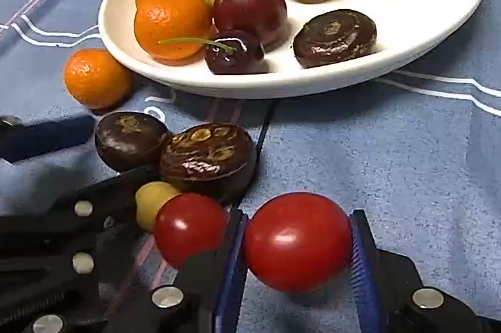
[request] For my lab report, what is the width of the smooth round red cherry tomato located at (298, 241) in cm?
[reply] Just about 2.9 cm.
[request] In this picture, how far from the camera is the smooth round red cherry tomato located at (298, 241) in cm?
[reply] The camera is 10.1 cm from the smooth round red cherry tomato located at (298, 241).
